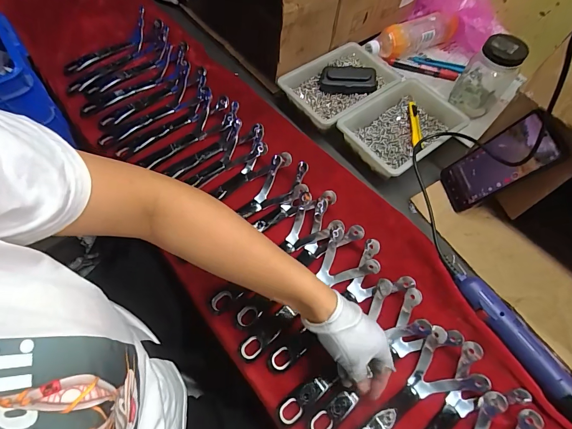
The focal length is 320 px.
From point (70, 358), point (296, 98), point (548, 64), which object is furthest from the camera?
point (296, 98)

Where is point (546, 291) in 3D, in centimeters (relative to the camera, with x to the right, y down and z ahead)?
(38.6, 11.5, 48.1)

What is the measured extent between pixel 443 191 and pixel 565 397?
12.66 inches

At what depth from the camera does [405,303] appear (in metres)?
0.450

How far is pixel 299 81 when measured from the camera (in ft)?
2.085

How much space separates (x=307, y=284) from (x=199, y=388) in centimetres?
36.0

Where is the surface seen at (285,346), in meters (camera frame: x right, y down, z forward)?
(-0.001, 0.177, 0.434)

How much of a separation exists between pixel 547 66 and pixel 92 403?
0.578 metres

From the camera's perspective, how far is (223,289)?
47.4cm

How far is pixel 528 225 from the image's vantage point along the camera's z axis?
0.601 meters

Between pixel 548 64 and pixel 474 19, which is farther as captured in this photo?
pixel 474 19

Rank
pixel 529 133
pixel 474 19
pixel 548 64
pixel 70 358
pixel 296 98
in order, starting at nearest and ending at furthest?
1. pixel 70 358
2. pixel 548 64
3. pixel 529 133
4. pixel 296 98
5. pixel 474 19

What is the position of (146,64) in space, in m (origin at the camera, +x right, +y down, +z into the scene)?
(-0.293, -0.315, 0.683)

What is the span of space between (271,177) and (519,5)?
61.9 centimetres

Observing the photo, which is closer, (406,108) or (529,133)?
(529,133)

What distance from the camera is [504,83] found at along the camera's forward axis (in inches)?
23.26

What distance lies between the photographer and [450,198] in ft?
1.823

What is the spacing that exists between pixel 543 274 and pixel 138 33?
2.953ft

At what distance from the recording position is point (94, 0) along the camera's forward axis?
0.799 meters

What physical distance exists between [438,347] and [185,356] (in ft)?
1.406

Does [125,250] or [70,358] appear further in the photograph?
[125,250]

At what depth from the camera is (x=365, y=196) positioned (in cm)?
55.2

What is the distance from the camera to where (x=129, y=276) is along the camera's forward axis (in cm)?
64.1
